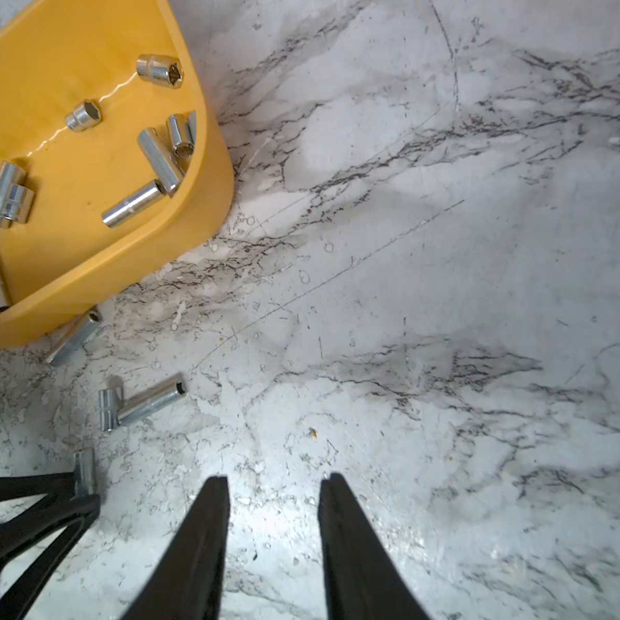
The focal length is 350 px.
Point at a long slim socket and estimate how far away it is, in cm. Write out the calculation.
Position in the image: (150, 195)
Edges: (104, 223), (161, 186)
Apparent size = sqrt((161 - 104)^2 + (223 - 186)^2) = 68 px
Real size ≈ 4.8 cm
Distance = focal length * real size / apparent size = 350 * 4.8 / 68 = 24.7 cm
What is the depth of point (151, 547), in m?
0.22
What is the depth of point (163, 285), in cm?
23.9
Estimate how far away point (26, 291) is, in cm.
27.1
